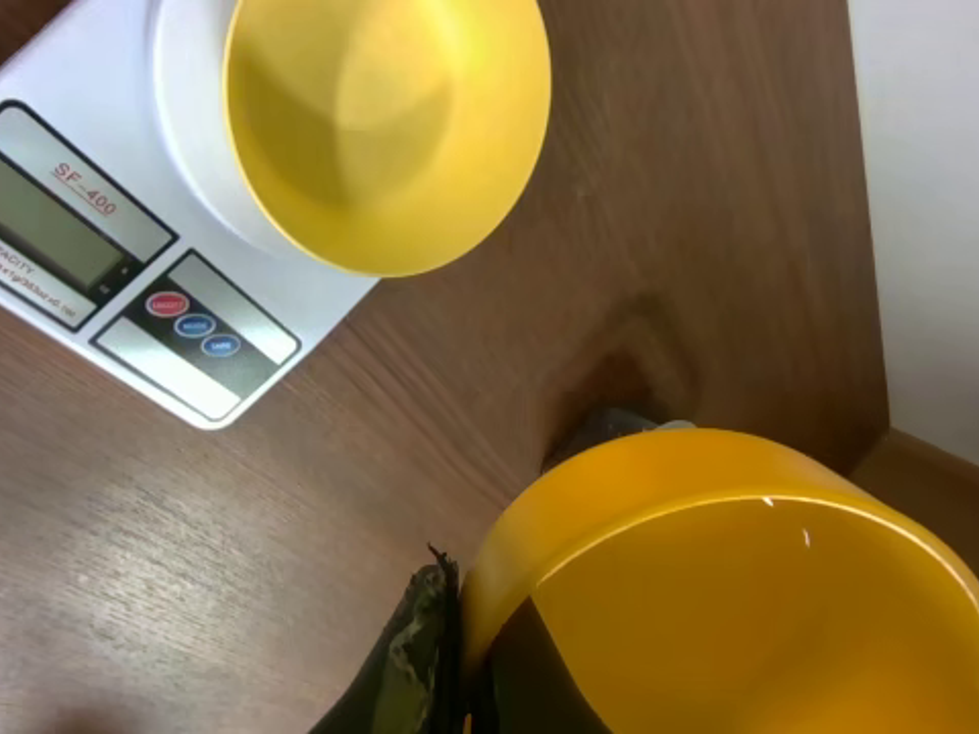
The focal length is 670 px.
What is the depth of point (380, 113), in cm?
26.1
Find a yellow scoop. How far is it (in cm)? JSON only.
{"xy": [757, 608], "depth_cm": 11.7}
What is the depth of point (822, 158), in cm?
51.7
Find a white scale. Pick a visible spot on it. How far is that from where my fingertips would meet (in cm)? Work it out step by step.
Where the fingertips would meet: pixel (474, 602), depth ≈ 9.5 cm
White scale: pixel (68, 196), depth ≈ 23.2 cm
Ahead = object depth - fingertip depth = 23.2 - 9.5 = 13.7 cm
Right of the fingertips ≈ -14.5 cm
Down from the fingertips ≈ -9.4 cm
Straight-line distance = √(ahead² + right² + down²) = √(13.7² + (-14.5)² + (-9.4)²) = 22.1 cm
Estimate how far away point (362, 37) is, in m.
0.245
